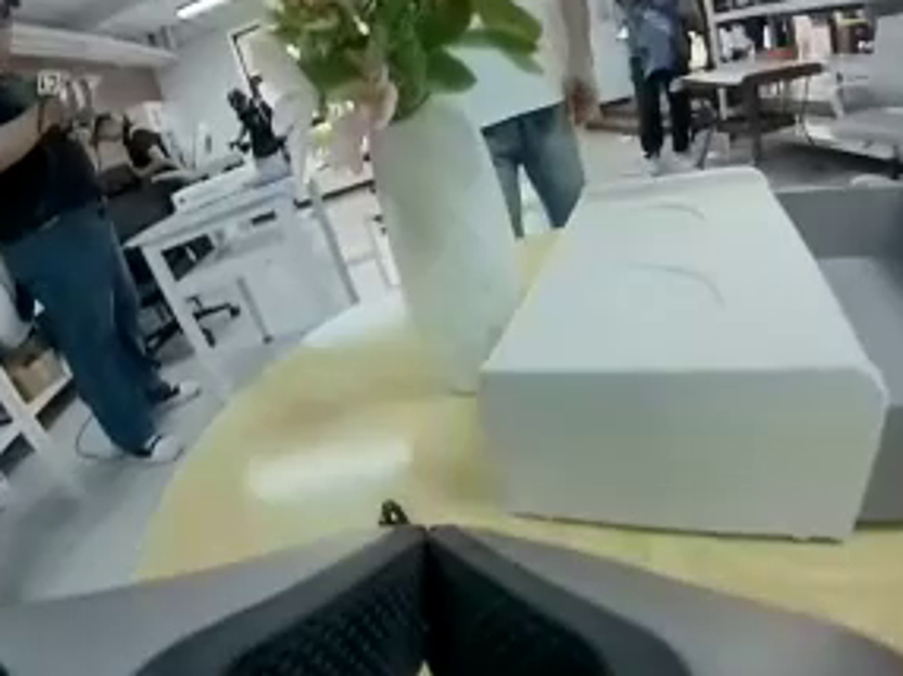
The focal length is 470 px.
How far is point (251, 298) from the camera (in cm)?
230.6
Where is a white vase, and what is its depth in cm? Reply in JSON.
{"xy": [437, 184], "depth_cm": 23.9}
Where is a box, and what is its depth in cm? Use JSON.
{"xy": [683, 374], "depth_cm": 14.4}
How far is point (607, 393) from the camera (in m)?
0.160
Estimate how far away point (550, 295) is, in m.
0.225
